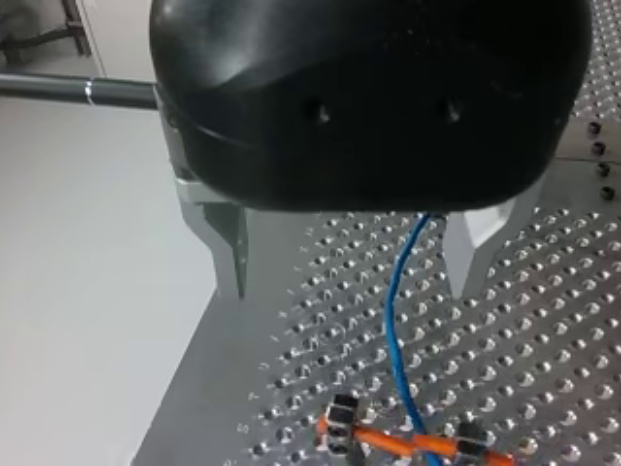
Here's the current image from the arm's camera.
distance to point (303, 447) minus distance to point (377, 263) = -9.8 cm.
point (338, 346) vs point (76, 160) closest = Point (338, 346).
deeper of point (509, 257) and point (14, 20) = Point (14, 20).
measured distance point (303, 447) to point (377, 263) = 14.1 cm.
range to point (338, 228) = 42.6 cm.
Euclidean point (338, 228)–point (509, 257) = 11.8 cm.
